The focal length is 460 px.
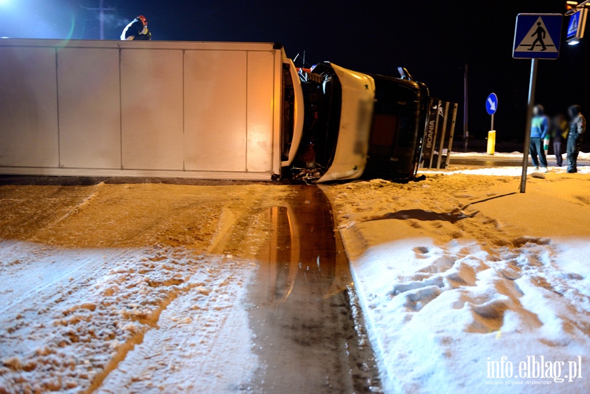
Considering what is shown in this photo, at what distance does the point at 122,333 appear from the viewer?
3148mm

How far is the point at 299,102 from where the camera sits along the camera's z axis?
9.55m

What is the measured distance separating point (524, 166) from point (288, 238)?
13.2ft

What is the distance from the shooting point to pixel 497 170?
46.4ft

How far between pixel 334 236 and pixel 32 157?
23.0 feet

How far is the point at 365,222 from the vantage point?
6621mm

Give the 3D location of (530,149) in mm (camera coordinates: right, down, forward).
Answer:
(6693, -1350, 13031)

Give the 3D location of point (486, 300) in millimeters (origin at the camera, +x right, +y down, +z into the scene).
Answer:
(1481, 800, 3557)

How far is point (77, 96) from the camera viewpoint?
368 inches

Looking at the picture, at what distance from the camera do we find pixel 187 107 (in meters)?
9.41

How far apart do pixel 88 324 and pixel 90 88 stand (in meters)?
7.34

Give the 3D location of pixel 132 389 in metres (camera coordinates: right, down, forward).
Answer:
(-0.92, 1.08, 2.59)

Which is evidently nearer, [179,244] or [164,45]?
[179,244]

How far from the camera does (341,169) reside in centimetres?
1010

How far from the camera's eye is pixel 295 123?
962cm

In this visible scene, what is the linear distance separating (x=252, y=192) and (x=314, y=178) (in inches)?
71.9

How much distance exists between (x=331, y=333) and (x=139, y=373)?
4.55ft

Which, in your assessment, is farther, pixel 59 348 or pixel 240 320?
pixel 240 320

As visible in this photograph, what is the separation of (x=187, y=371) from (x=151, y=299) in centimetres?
108

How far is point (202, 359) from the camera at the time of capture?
117 inches

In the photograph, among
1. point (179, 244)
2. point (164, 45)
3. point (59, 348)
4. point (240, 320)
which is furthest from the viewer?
point (164, 45)

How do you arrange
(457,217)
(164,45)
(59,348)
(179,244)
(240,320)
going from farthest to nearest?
(164,45) > (457,217) > (179,244) > (240,320) > (59,348)

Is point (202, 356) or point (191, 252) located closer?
point (202, 356)
